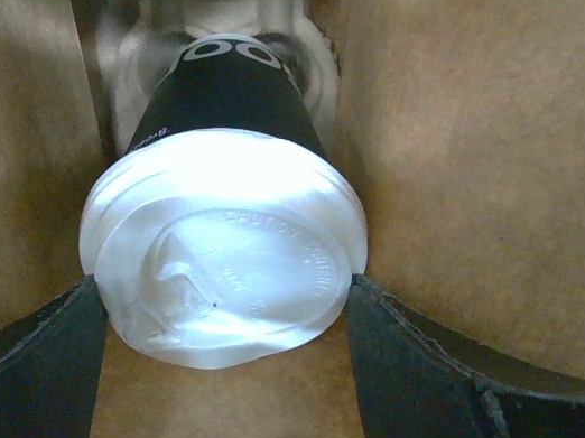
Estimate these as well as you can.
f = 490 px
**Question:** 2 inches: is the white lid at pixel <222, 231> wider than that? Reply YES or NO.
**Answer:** YES

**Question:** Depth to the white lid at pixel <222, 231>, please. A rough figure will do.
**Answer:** About 5 inches

